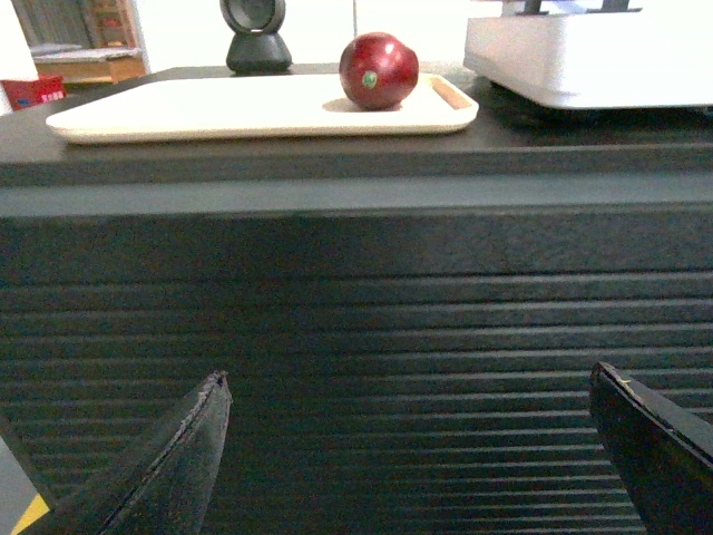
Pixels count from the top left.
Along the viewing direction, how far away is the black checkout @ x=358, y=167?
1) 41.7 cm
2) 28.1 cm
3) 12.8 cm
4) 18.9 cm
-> 2) 28.1 cm
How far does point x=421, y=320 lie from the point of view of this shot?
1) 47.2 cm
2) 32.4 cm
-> 2) 32.4 cm
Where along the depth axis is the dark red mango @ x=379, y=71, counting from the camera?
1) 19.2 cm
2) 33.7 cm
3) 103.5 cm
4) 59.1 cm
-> 2) 33.7 cm
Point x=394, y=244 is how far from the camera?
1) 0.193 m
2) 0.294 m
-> 2) 0.294 m
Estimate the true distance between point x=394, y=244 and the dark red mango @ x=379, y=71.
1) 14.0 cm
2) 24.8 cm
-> 1) 14.0 cm
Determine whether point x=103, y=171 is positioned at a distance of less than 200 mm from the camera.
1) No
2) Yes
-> 1) No
